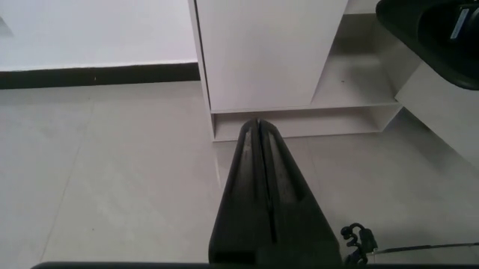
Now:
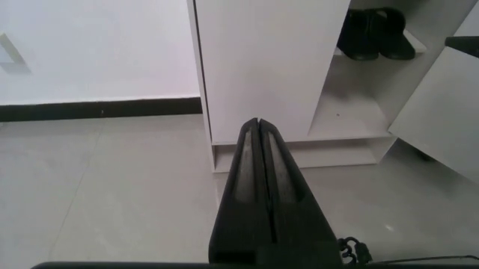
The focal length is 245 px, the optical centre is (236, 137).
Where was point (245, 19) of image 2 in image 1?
out of view
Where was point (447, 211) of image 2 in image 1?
[446, 179]
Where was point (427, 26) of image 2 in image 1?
out of view
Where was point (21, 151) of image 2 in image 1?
[14, 120]
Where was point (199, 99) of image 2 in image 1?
[197, 65]
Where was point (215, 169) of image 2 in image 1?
[215, 138]
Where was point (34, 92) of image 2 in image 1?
[20, 57]
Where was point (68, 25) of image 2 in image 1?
out of view
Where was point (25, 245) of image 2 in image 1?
[29, 213]
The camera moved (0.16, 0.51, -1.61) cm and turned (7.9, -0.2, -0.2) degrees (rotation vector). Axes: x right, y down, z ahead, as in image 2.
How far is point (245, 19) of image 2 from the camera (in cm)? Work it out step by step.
Match in image 1: out of view, so can't triangulate
Estimated depth ≈ 33.7 cm
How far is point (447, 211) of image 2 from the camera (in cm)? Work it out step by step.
Match in image 1: (446, 179)
Lens distortion: small
Without the rotation = (446, 179) rotated by (-7.9, 0.2, 0.2) degrees = (455, 216)
Disparity in x = 455 − 447 = 8 px, too small to triangulate
Estimated depth ≈ 54.3 cm
